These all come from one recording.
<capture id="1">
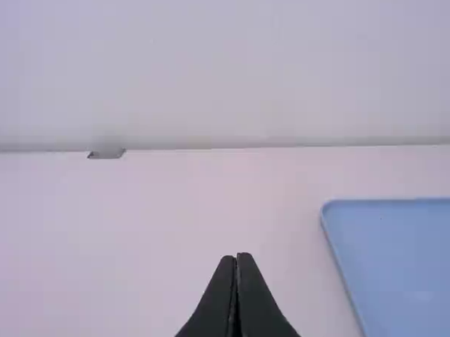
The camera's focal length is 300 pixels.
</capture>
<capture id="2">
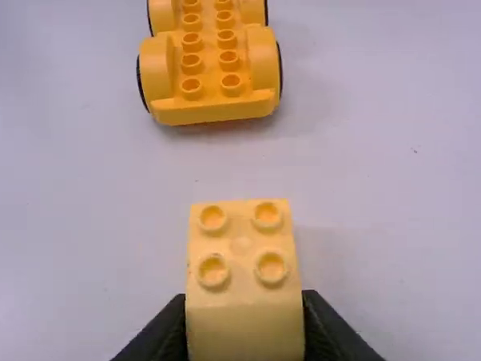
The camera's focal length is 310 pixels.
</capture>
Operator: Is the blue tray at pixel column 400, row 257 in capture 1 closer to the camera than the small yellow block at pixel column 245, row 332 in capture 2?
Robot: Nope.
